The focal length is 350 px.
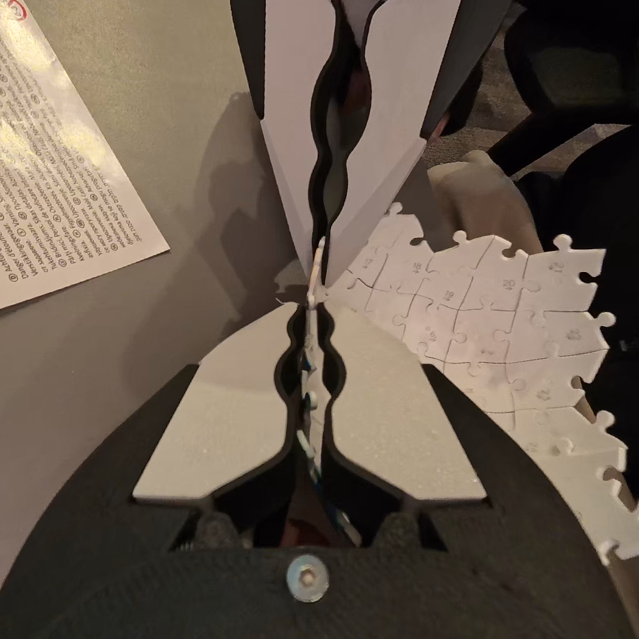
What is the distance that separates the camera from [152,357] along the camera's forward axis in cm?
13.7

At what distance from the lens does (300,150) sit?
5.16 inches

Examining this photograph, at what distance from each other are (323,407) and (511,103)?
7.333ft

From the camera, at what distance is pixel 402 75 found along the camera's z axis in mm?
116

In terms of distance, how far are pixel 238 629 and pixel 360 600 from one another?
0.016 metres

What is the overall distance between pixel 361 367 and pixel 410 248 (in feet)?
0.302

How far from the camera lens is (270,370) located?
91 mm

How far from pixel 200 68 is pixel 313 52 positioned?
89mm

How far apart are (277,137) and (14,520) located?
0.155m

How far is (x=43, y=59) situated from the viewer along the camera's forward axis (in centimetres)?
14.4

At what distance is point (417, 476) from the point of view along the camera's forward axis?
6.6 centimetres

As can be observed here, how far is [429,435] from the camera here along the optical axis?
0.074 meters

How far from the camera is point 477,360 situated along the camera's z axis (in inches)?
6.44

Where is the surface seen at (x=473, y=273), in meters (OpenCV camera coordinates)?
(0.070, -0.021, 0.164)

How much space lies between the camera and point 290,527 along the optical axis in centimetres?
14.6

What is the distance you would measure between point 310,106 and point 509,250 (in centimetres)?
21.0

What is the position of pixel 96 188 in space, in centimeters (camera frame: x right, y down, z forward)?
(-9.0, -5.3, 14.2)

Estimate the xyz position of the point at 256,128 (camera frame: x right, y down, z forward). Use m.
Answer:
(-0.033, -0.099, 0.187)
